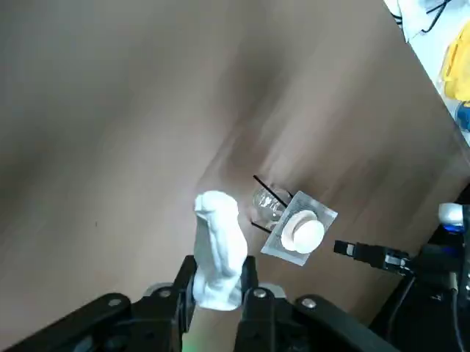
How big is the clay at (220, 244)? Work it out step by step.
Physical size ~ 6.0 cm
Edge pixels: (219, 310), (221, 191)
Size in pixels = sqrt((221 - 219)**2 + (310 - 191)**2) = 119 px
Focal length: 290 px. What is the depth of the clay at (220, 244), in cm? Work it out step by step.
Depth = focal length * physical size / size in pixels = 290 * 6.0 / 119 = 14.6 cm
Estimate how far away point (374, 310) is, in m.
1.009
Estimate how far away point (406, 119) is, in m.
0.724
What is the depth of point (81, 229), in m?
0.453
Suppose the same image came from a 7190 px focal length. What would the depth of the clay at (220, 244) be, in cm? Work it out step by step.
Depth = focal length * physical size / size in pixels = 7190 * 6.0 / 119 = 362.5 cm
